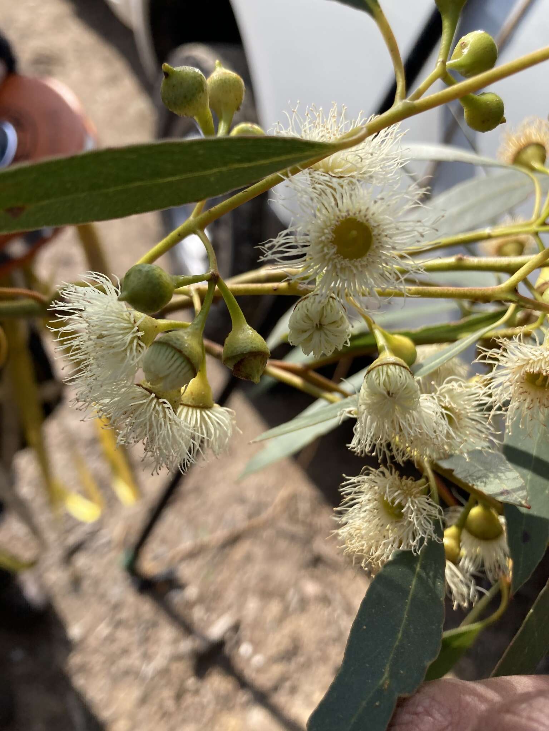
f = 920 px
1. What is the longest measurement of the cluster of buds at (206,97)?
~1.8 cm.
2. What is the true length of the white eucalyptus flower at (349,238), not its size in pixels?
~2.5 cm.
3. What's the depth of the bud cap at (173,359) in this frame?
~13.1 cm.
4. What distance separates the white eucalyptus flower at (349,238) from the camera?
~14.2 cm.
